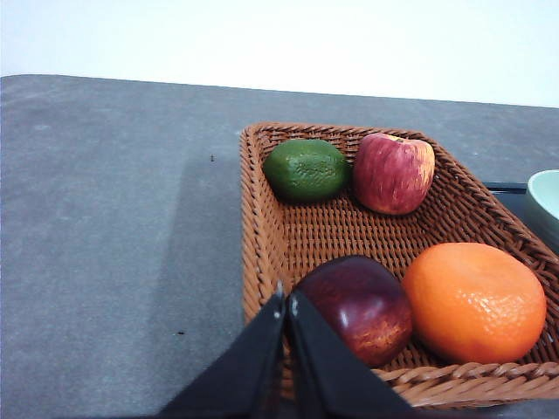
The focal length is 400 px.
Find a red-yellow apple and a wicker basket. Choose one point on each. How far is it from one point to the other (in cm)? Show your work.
Red-yellow apple: pixel (393, 166), depth ≈ 33.2 cm
Wicker basket: pixel (288, 239), depth ≈ 32.8 cm
Gap in the image plane ≈ 10.7 cm
Depth gap = 33.2 - 32.8 = 0.4 cm
Straight-line distance = √(gap in the image plane² + depth gap²) = √(10.7² + 0.4²) = 10.7 cm
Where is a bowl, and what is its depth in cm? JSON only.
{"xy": [540, 226], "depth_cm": 32.0}
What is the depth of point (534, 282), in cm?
22.0
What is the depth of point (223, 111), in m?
0.603
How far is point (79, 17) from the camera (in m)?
0.622
